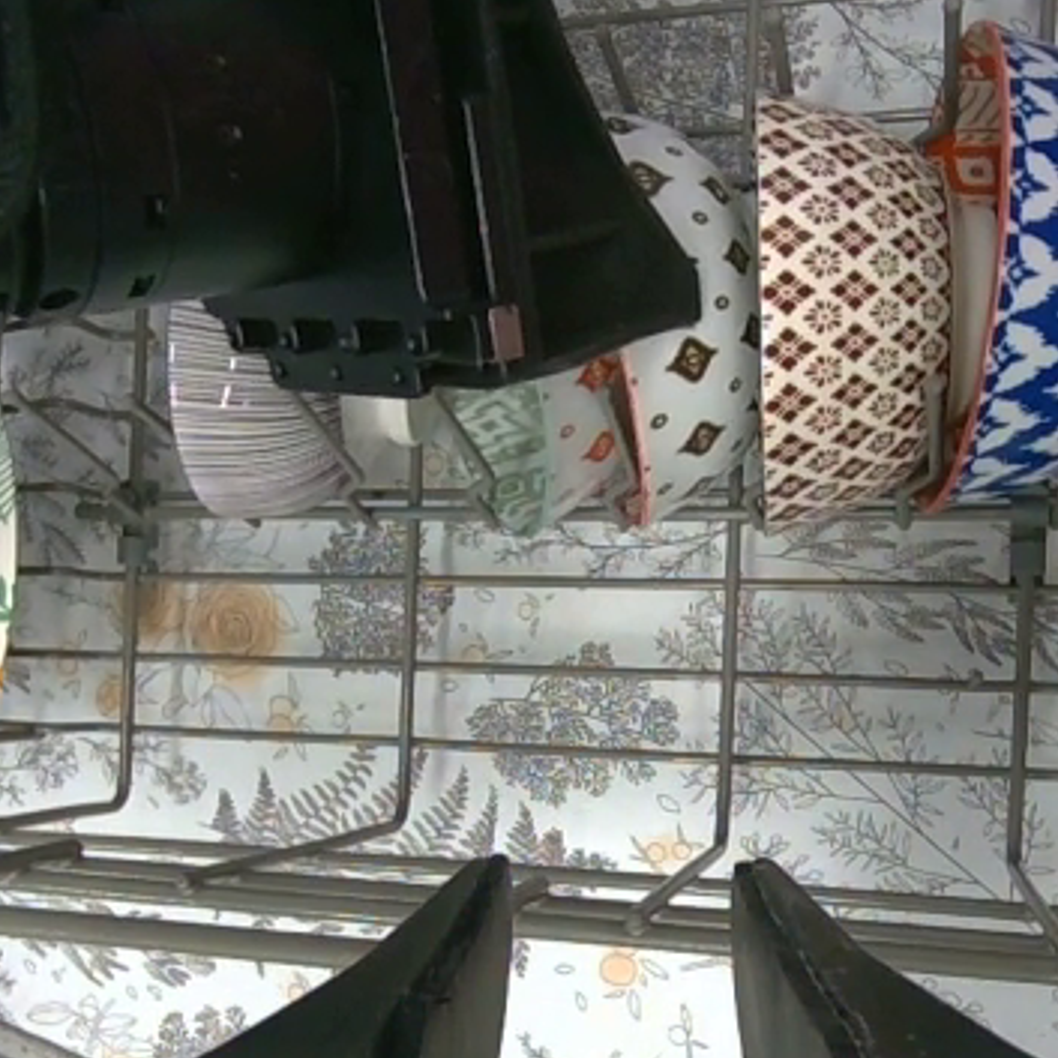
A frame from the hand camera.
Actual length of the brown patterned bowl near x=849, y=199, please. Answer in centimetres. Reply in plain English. The estimate for the length of the brown patterned bowl near x=849, y=199 is 9.4 centimeters.
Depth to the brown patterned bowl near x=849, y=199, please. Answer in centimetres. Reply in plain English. The distance from the camera to the brown patterned bowl near x=849, y=199 is 26.9 centimeters.
